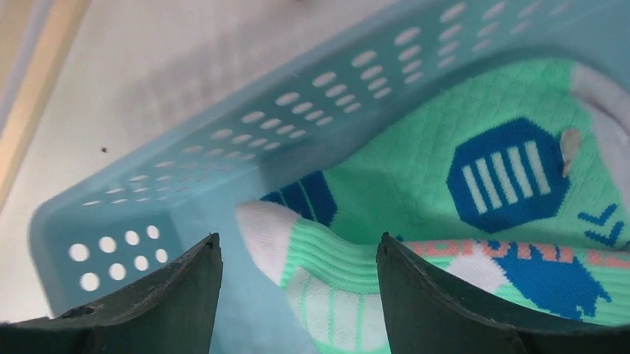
Q: On which side, left or right, of the fingers is the argyle sock at (x=515, y=162)?
A: From what I can see, right.
Q: How far away from the fingertips is the blue basket at (x=116, y=226) (cm)?
A: Looks like 10.6cm.
Q: Compute the distance along the gripper's forward axis from the finger tips to the argyle sock at (x=515, y=162). Measure in cm.
A: Still 2.6cm.
